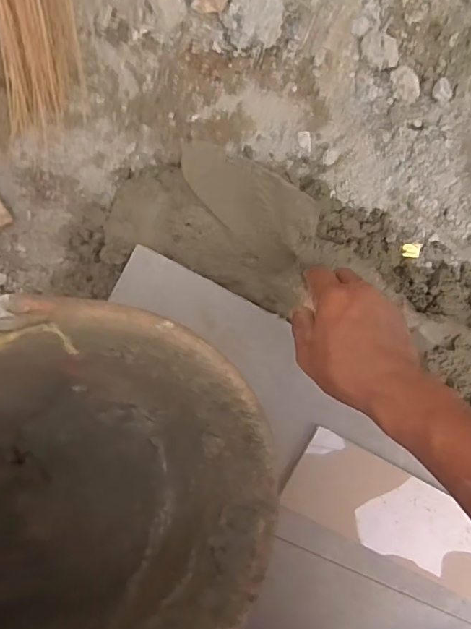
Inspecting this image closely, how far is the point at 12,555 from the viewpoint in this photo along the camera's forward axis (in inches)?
16.47

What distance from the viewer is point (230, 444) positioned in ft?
1.226

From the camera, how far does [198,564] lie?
0.367 m

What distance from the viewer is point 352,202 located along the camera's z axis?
1.865 ft

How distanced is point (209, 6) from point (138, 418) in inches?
17.09

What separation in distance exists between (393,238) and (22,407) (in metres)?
0.419

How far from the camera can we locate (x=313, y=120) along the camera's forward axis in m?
0.584

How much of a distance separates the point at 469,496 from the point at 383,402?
0.263ft

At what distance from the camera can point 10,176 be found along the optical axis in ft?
1.856

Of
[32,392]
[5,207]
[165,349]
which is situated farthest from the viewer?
[5,207]

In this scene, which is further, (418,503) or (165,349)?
(418,503)

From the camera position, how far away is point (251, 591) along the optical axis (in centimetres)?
33.2

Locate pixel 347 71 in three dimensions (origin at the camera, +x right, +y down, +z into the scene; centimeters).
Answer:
(13.0, -27.0, 58.3)

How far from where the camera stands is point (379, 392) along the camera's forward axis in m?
0.320

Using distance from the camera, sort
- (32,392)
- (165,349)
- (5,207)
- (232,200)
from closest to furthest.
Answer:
1. (165,349)
2. (32,392)
3. (232,200)
4. (5,207)

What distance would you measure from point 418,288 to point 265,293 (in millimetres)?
181

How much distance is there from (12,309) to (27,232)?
33.3 cm

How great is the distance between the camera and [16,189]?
0.566 m

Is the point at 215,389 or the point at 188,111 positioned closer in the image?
the point at 215,389

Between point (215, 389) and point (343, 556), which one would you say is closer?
point (215, 389)

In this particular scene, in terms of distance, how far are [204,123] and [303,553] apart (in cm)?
47.4

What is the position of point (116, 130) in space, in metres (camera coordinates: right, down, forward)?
(-0.122, -0.191, 0.574)

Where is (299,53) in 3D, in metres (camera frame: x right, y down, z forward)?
(0.077, -0.290, 0.593)
